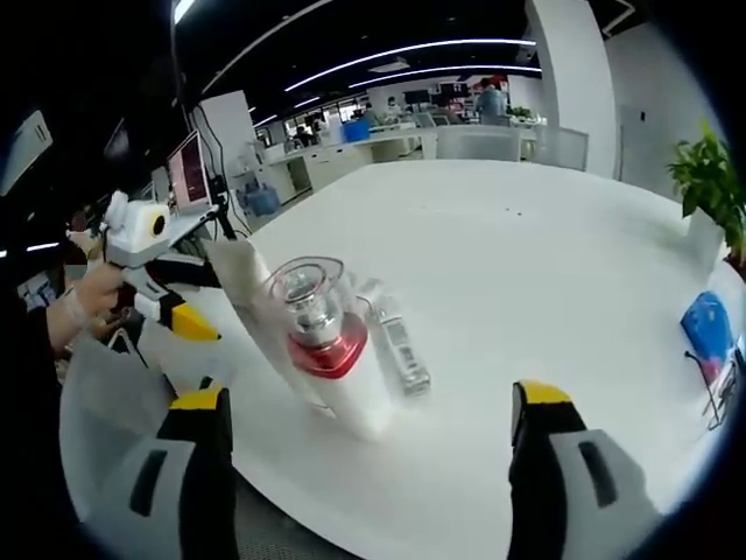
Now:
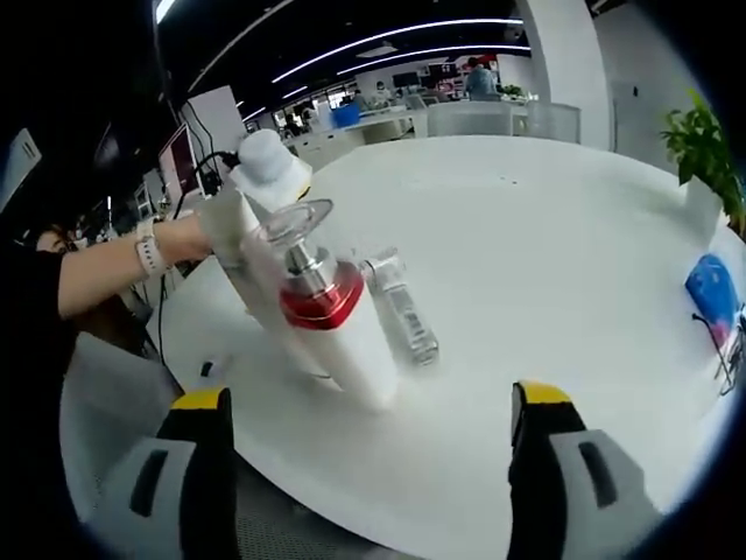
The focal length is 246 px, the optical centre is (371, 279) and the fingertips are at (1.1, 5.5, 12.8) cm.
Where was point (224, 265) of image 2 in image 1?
[232, 301]
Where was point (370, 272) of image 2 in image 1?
[366, 307]
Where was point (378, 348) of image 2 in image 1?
[375, 387]
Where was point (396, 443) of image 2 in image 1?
[389, 470]
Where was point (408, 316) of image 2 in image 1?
[402, 350]
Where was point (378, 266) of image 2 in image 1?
[375, 301]
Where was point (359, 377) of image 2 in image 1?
[357, 413]
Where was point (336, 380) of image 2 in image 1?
[334, 412]
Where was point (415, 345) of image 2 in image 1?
[408, 378]
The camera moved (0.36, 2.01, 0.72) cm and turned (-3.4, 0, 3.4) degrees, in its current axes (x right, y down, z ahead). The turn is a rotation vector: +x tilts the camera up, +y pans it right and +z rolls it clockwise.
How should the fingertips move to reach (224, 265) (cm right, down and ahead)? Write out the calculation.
Match in image 1: (232, 301)
Lens distortion: too large to triangulate
Depth by eye ~ 13.3 cm
Right of the camera ~ -9.1 cm
Down from the camera ~ -0.9 cm
From the fingertips = (right, down, depth) - fingertips = (-9.1, -0.9, 13.3) - (1.1, 5.5, 12.8) = (-10.2, -6.4, 0.5) cm
If I closed now, would that point be between the fingertips? no
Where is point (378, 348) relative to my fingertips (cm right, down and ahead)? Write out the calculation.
Match in image 1: (375, 387)
Lens distortion: too large to triangulate
Depth by eye ~ 14.6 cm
Right of the camera = (x - centre x) * depth / focal length = (378 - 371) * 14.6 / 246 = 0.4 cm
Down from the camera = (y - centre y) * depth / focal length = (348 - 279) * 14.6 / 246 = 4.1 cm
From the fingertips = (right, down, depth) - fingertips = (0.4, 4.1, 14.6) - (1.1, 5.5, 12.8) = (-0.7, -1.4, 1.8) cm
If I closed now, would that point be between the fingertips? no
